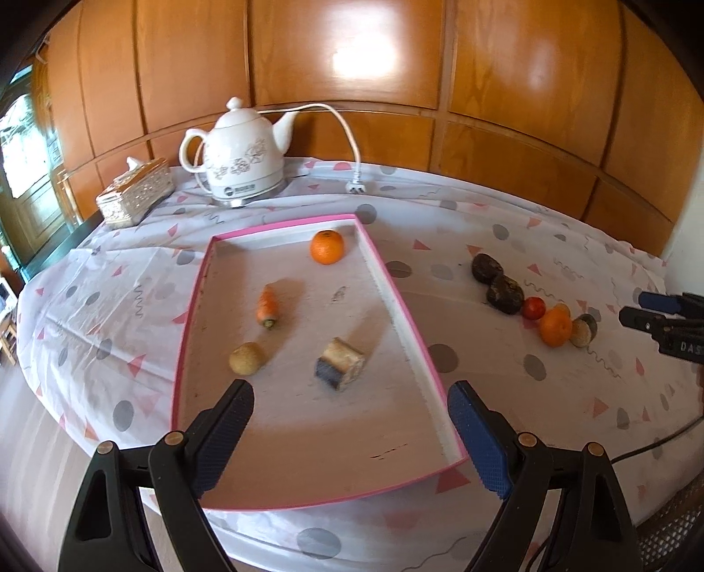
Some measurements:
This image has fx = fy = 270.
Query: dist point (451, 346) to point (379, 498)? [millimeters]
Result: 149 millimeters.
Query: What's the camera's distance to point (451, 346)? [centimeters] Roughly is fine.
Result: 24 centimeters.
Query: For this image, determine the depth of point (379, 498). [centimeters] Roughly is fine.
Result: 15 centimeters.
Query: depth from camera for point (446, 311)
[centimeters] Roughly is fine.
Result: 27 centimeters.
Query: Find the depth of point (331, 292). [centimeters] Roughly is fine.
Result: 28 centimeters.
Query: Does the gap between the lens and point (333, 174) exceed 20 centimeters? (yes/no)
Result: Yes.
